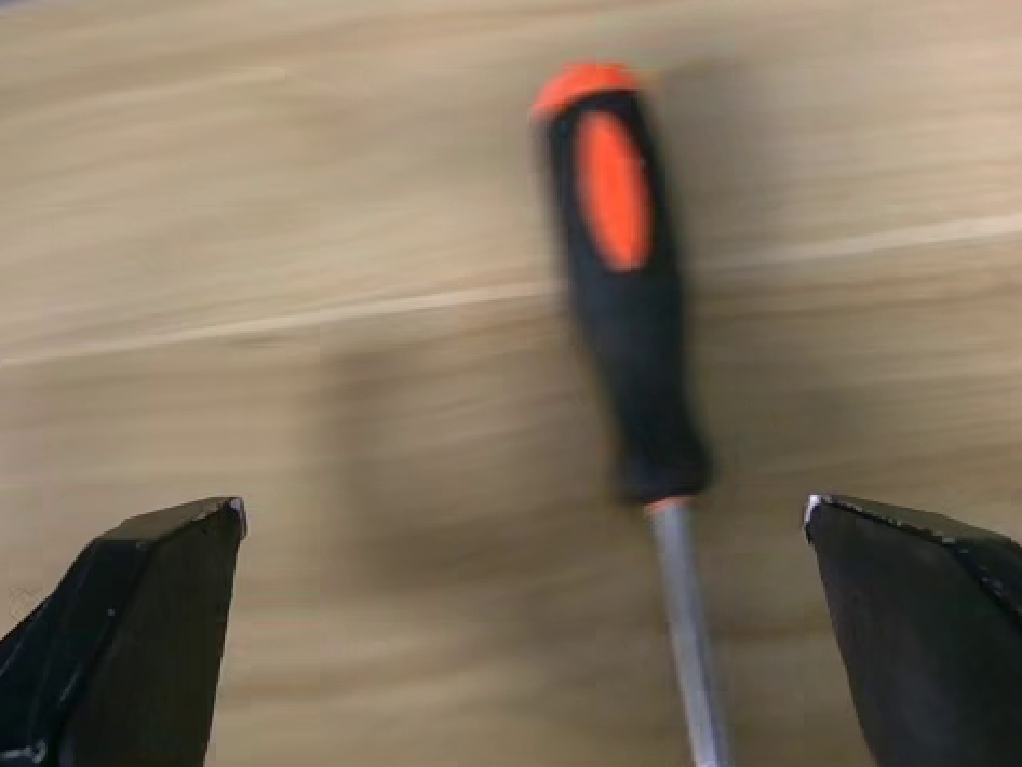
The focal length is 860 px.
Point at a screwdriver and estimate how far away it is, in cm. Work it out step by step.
Position in the image: (614, 221)
Edges: (614, 476), (709, 456)
Span in pixels = √((709 − 614)² + (476 − 456)²) = 97 px
Actual span ≈ 1.7 cm
Distance = focal length × actual span / span in pixels = 860 × 1.7 / 97 = 15.1 cm
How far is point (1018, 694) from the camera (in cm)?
6.8
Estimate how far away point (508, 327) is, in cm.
17.5
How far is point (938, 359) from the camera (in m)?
0.16
